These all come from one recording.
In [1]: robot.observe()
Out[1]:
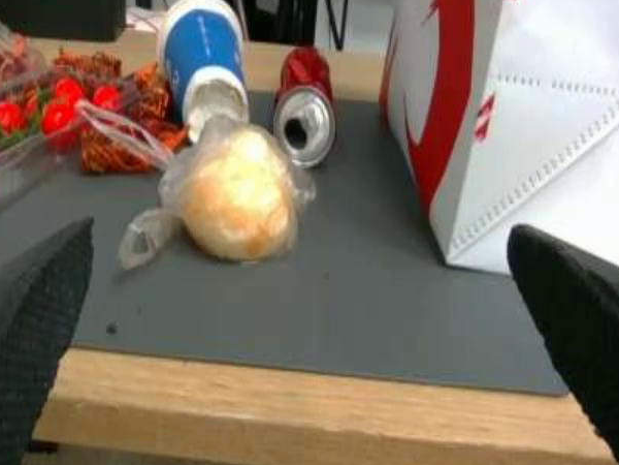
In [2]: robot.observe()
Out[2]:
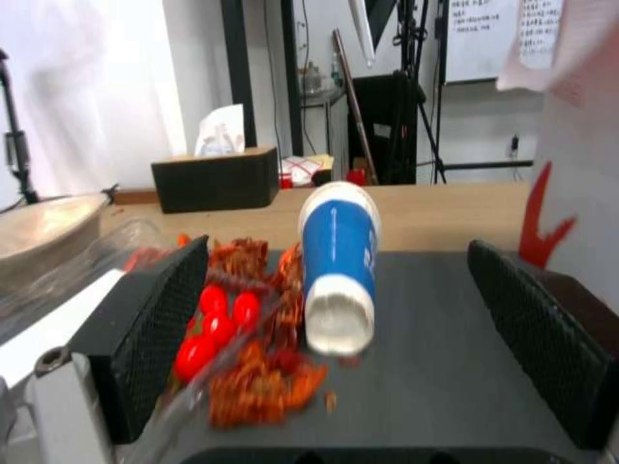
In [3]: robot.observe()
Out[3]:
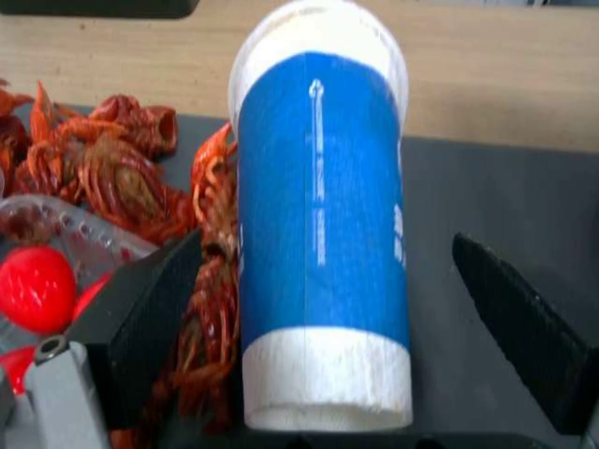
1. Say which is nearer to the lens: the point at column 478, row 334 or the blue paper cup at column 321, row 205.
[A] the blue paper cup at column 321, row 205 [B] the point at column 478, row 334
A
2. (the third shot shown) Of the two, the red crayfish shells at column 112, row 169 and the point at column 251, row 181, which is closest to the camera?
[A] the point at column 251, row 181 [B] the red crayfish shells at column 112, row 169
A
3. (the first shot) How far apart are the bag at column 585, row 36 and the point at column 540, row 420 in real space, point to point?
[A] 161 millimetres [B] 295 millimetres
A
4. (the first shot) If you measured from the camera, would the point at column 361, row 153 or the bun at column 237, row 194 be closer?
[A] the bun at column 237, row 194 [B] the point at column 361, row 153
A
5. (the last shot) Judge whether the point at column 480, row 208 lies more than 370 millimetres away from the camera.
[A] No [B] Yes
A
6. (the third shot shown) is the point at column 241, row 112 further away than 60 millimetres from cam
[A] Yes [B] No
A
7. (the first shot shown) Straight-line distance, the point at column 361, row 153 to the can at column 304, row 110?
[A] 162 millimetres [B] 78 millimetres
B
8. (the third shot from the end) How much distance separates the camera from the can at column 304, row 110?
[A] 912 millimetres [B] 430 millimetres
B
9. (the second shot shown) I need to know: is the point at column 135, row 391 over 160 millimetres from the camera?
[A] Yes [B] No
B
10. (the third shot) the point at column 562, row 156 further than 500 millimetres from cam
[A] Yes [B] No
B
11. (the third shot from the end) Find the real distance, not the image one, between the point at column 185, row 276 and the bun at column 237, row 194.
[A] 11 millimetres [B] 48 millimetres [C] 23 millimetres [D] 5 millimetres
B
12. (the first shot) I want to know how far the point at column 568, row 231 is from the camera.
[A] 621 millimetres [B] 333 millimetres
B
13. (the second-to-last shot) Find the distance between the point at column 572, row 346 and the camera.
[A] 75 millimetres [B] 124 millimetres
A
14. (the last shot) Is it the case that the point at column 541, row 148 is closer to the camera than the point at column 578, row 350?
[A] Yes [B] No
B
